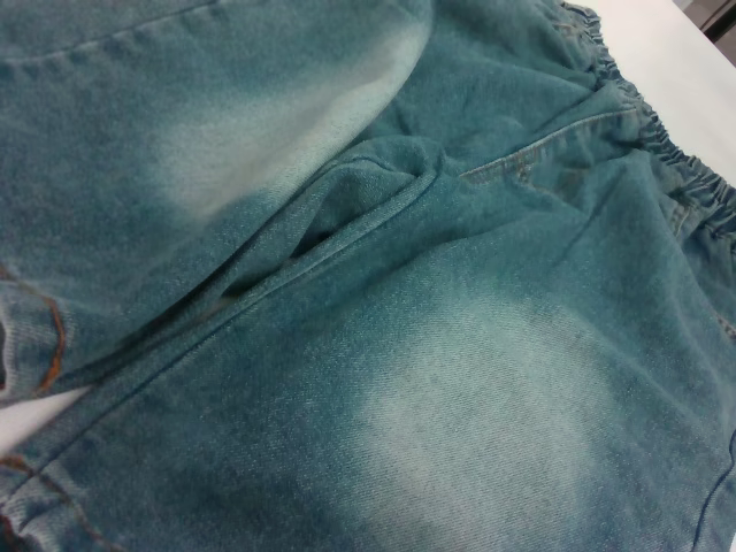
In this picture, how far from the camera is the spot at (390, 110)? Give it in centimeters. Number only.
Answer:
36.7
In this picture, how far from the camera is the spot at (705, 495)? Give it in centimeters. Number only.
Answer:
32.7
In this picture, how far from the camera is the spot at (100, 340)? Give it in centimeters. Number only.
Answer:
19.7
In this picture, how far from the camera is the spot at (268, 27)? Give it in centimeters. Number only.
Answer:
35.6
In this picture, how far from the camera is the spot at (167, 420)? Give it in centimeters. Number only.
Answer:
21.0
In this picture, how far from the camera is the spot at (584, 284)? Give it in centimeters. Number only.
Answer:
36.6
